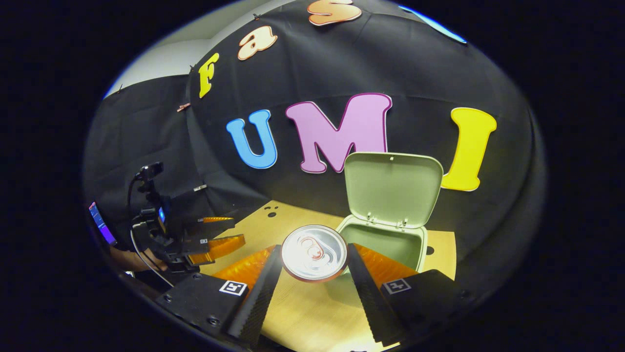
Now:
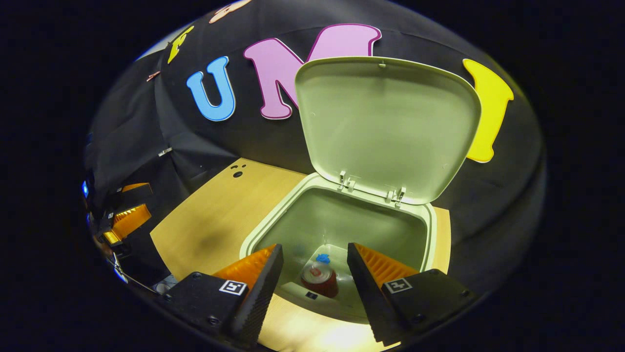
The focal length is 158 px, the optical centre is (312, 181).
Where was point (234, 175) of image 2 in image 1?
[269, 215]
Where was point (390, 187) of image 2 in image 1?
[398, 220]
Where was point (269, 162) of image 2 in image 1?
[301, 205]
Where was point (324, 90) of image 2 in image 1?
[360, 169]
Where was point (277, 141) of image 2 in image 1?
[312, 188]
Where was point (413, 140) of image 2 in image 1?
[408, 193]
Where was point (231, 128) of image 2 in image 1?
[267, 175]
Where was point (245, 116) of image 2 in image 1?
[285, 167]
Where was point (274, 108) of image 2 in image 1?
[312, 164]
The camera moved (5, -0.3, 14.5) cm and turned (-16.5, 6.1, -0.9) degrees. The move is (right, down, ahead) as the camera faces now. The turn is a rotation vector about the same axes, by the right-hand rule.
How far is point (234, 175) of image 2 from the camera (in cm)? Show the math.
Match in image 1: (269, 215)
Lens distortion: too large to triangulate
Depth ~ 77.2 cm
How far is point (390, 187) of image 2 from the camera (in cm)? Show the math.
Match in image 1: (398, 220)
Lens distortion: too large to triangulate
Depth ~ 19.4 cm
